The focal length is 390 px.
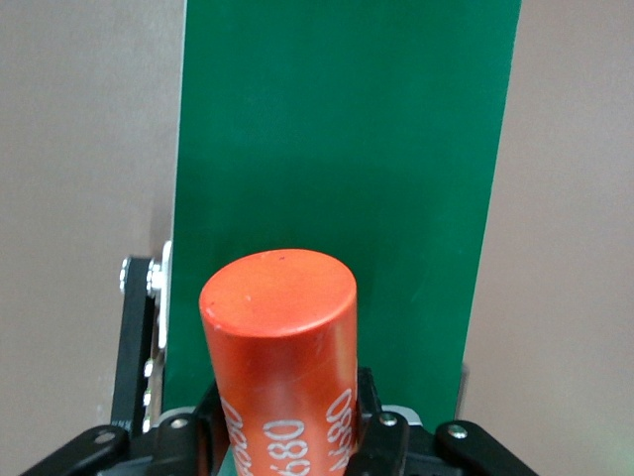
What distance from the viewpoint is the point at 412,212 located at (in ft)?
0.588

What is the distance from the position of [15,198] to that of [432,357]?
0.242 metres

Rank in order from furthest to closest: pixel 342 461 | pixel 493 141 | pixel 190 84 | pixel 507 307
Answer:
pixel 507 307 → pixel 493 141 → pixel 190 84 → pixel 342 461

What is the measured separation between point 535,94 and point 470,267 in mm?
163

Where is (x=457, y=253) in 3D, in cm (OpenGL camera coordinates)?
(6.7, -0.5, -18.6)

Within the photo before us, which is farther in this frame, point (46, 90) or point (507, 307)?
point (507, 307)

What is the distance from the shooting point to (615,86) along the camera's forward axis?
282 millimetres

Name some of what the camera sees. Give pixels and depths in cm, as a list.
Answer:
- orange cylinder (282,347): 9.6 cm

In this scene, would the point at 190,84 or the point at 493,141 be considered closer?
the point at 190,84

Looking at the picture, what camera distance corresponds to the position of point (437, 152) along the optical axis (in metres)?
0.176

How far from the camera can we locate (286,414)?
10.5 cm

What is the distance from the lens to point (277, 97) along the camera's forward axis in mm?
162

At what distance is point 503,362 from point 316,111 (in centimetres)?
24.5

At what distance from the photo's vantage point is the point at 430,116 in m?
0.173

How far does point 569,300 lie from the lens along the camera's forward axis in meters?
0.301

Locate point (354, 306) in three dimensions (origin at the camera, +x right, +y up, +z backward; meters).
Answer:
(0.010, -0.018, -0.109)

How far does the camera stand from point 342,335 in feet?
0.344

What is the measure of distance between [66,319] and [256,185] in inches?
6.01
